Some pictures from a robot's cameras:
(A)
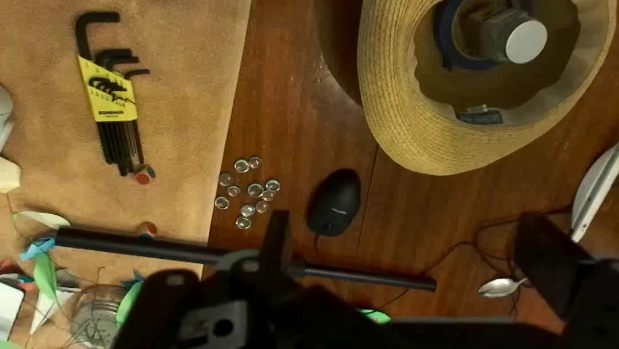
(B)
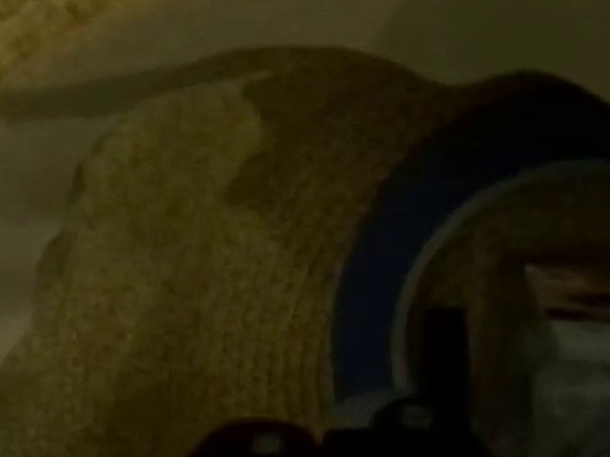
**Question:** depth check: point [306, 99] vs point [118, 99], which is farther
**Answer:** Point [306, 99]

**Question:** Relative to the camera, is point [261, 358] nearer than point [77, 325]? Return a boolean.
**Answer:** False

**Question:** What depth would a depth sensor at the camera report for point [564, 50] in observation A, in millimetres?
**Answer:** 453 mm

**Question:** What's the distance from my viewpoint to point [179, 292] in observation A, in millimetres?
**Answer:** 102 mm

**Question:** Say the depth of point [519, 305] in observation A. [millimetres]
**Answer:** 738 mm

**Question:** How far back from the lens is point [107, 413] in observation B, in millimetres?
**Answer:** 194 mm

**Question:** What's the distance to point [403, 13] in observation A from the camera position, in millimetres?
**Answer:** 383 mm

